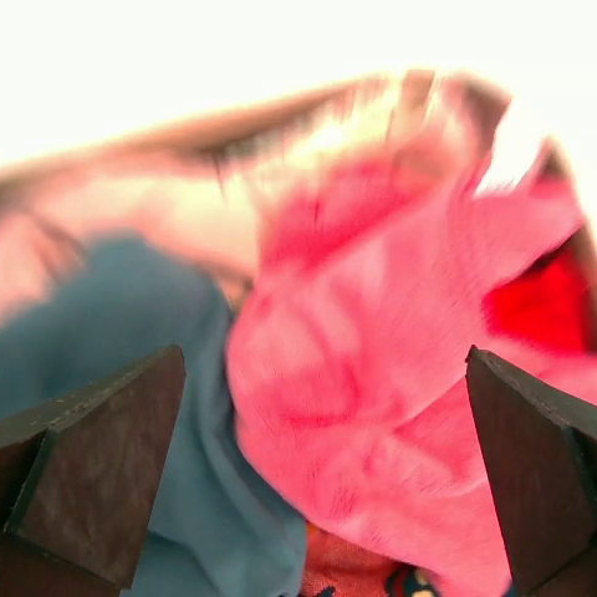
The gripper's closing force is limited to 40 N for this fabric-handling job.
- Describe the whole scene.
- Two dark gripper fingers reach in from the left and right over a heap of crumpled fabric. A bright pink piece lies in the middle, with a blue-grey piece to its left, some red on the right and a patterned orange-red piece at the bottom. The background at the top is very bright and washed out, and much of the photo is blurry.
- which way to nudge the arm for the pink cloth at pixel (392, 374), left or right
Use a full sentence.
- To line up with the pink cloth at pixel (392, 374), the gripper must shift right.
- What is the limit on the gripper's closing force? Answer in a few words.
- 40 N
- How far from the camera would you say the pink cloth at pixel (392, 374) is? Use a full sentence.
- From the lens, the pink cloth at pixel (392, 374) is about 23.5 centimeters away.
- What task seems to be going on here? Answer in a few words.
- Picking up pieces of fabric
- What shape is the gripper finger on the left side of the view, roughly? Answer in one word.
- Wedge
